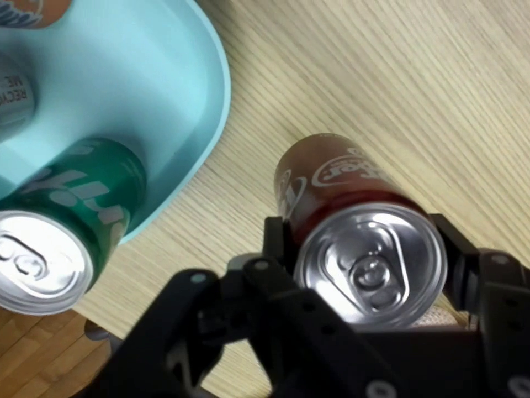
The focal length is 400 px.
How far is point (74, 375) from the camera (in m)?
1.274
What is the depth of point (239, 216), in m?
0.297
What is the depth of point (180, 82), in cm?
25.6
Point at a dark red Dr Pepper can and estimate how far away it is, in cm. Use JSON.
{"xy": [327, 171], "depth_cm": 16.7}
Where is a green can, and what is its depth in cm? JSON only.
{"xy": [106, 182], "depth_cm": 22.3}
